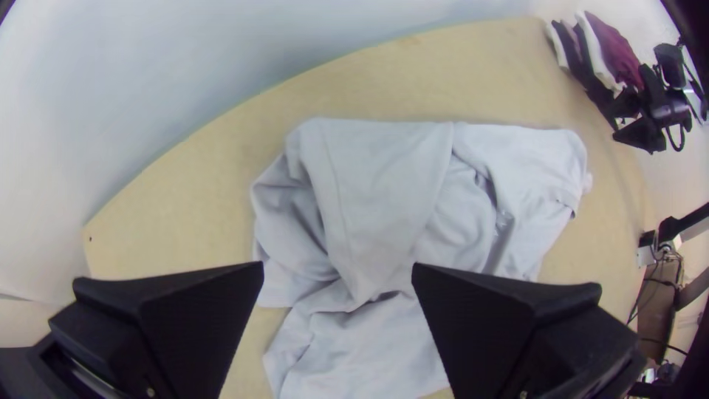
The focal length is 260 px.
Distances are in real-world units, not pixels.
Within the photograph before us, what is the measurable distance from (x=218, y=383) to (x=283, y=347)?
184 millimetres

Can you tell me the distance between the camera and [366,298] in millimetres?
183

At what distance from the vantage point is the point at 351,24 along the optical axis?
1.021ft

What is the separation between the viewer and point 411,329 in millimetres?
233

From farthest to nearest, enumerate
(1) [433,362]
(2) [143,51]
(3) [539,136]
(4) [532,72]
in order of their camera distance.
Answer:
(4) [532,72] > (3) [539,136] > (1) [433,362] > (2) [143,51]

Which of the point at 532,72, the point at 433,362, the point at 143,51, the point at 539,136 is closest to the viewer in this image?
the point at 143,51

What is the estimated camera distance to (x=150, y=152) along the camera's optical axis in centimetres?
28.2

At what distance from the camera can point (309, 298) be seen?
0.229 metres

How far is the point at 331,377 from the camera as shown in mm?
211

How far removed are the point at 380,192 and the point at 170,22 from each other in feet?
0.853

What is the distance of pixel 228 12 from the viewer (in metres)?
0.195

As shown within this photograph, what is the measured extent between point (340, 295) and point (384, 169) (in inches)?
4.54

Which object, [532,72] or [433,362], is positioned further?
[532,72]

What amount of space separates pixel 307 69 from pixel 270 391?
0.431 m

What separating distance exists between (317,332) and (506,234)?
194 mm

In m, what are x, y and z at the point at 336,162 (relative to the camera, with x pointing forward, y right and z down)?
(0.192, 0.000, -0.032)

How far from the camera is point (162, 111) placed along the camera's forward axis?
0.247m

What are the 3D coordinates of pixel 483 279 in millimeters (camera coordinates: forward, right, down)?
(66, 45, 23)

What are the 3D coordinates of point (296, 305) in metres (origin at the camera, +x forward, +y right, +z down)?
(0.233, -0.039, 0.098)

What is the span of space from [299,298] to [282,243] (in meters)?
0.058

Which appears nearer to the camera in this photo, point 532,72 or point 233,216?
point 233,216

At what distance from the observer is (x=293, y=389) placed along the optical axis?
0.673ft

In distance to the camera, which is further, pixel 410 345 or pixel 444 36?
pixel 444 36
